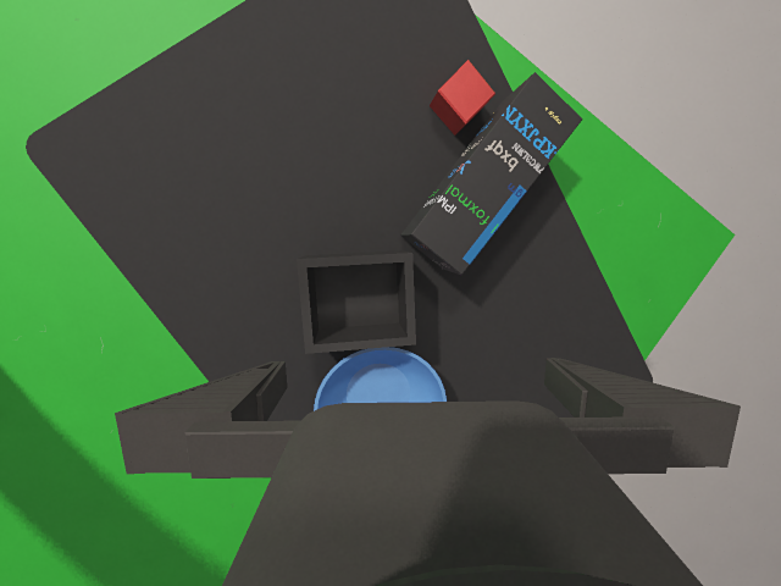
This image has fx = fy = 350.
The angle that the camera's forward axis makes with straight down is 11 degrees.
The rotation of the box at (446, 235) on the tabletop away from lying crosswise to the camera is 52 degrees.
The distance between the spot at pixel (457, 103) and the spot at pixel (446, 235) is 10.9 cm.
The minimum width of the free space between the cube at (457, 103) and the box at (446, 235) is 1.1 cm.
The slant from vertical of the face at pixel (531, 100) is 90 degrees.
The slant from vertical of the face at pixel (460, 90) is 90 degrees.
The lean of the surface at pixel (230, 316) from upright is 90 degrees.
